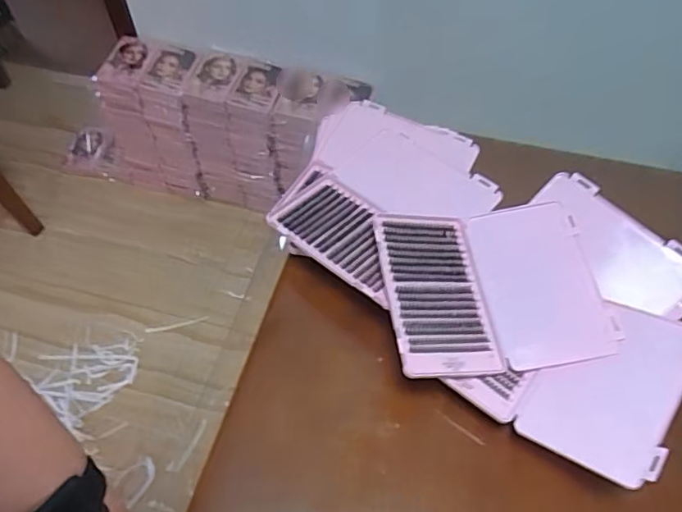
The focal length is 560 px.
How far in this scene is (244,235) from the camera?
1.703 metres

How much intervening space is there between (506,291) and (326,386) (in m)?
0.213

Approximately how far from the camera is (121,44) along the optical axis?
159.0 centimetres

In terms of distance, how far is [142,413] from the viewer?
4.592ft

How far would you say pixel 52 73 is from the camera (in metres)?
2.284

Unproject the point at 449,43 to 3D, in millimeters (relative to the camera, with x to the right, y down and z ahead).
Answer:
(248, -485, 1285)

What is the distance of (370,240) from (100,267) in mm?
1287

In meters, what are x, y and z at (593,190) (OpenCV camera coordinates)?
(0.280, -0.072, 0.627)

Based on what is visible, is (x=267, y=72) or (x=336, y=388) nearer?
(x=336, y=388)

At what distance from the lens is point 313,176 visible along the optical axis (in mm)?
693

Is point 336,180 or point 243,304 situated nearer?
point 336,180

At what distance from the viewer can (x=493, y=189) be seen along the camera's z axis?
26.48 inches

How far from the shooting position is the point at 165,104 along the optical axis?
1505mm

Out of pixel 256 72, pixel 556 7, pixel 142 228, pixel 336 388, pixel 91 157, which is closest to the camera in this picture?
pixel 336 388

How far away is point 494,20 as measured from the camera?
1195 mm

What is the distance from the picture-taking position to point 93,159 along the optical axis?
189.6 centimetres

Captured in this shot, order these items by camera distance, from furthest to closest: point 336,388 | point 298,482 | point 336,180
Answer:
point 336,180 > point 336,388 > point 298,482

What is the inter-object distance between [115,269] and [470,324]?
1.350 metres

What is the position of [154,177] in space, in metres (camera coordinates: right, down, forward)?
(-0.589, -0.247, 1.779)

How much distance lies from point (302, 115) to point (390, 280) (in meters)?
0.918

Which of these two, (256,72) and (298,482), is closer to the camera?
(298,482)

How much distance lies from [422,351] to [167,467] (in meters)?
1.017

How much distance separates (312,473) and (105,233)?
140.7 cm
